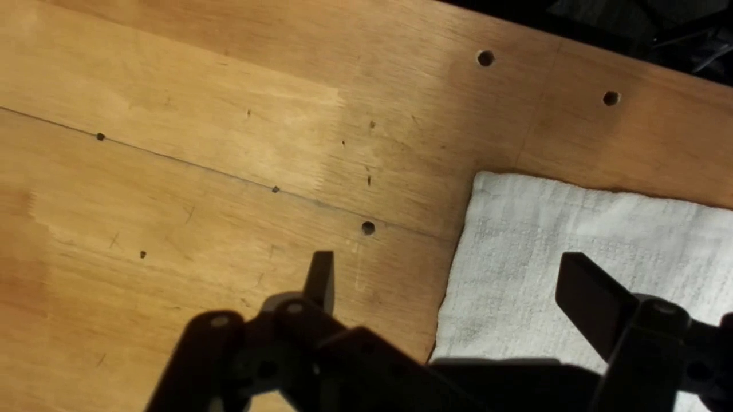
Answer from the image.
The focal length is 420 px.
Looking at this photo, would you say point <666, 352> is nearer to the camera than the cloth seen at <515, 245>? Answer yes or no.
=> yes
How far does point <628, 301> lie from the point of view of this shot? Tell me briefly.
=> Maybe 12.4 centimeters.
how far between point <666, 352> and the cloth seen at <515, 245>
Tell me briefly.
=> That's roughly 19.7 centimeters.
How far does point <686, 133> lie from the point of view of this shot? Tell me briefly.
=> Roughly 26.2 centimeters.
